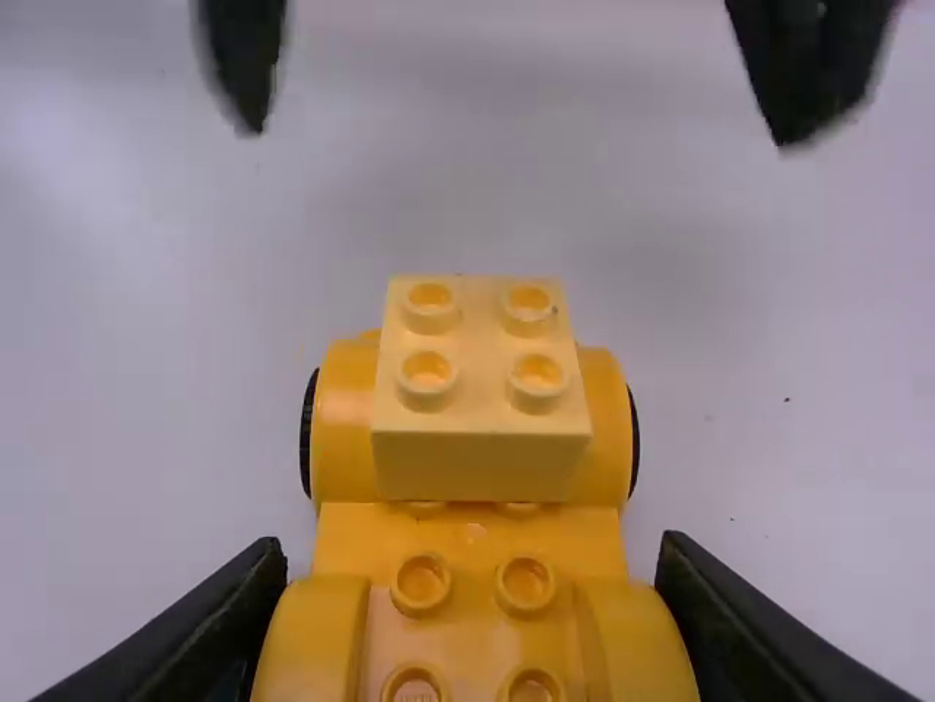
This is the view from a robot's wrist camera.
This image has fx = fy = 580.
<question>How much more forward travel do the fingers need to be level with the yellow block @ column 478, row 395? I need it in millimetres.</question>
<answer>5</answer>
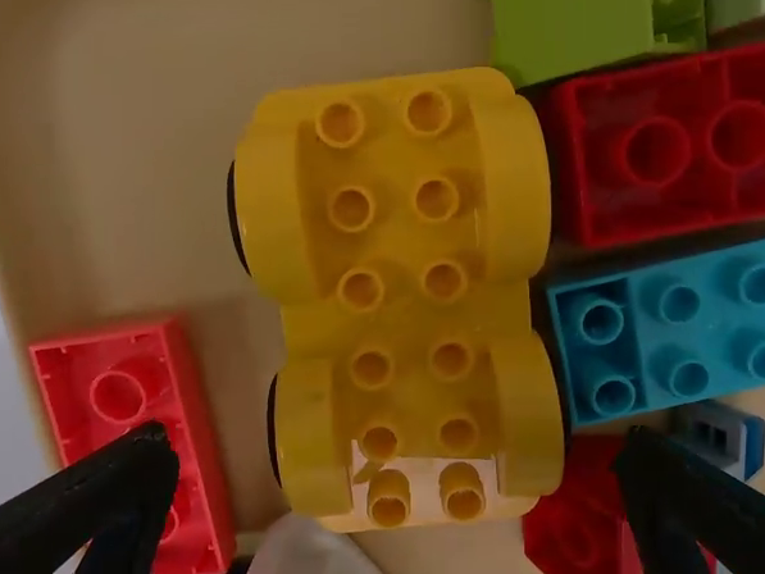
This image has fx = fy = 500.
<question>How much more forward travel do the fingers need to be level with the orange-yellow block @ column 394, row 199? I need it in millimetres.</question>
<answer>22</answer>
